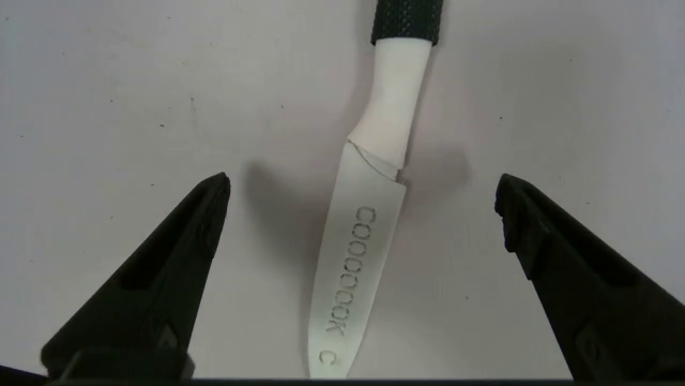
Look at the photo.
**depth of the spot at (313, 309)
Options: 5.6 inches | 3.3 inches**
5.6 inches

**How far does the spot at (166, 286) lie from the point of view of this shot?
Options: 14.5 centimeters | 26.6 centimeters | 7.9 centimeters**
7.9 centimeters

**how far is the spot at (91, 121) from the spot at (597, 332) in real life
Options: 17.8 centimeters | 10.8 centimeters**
17.8 centimeters

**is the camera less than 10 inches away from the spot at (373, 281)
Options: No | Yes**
Yes

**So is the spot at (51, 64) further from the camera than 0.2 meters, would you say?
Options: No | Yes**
No

